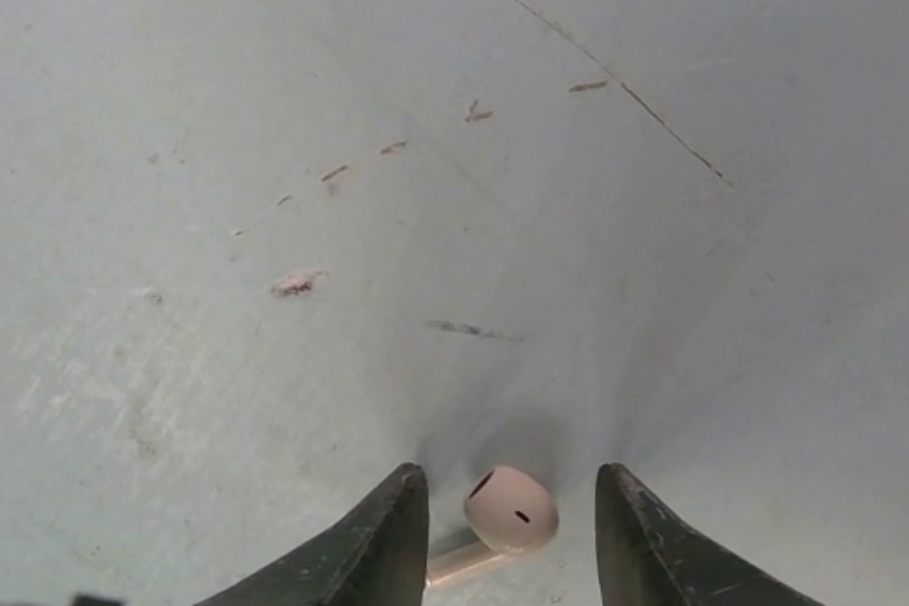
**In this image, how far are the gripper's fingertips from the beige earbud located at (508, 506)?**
0.5 centimeters

